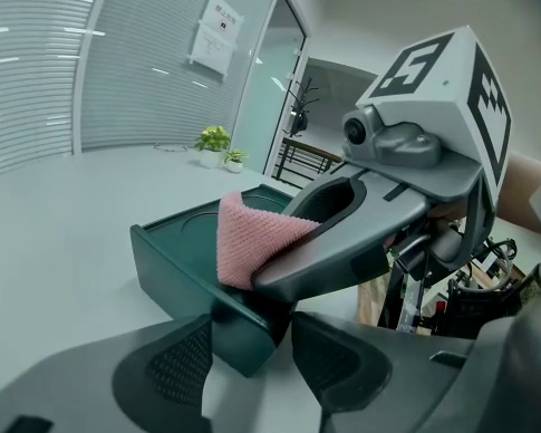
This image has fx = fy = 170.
(1) The spot at (x=289, y=385) — depth?
Options: 3.9 inches | 5.9 inches
Solution: 3.9 inches
(2) I want to know how far the cloth at (x=251, y=238) is from the camera.
Options: 7.4 inches | 3.9 inches | 14.1 inches | 26.9 inches
Solution: 3.9 inches
(3) Is the spot at (x=195, y=211) located more distant from the camera compared to the spot at (x=260, y=155)?
Options: Yes | No
Solution: No
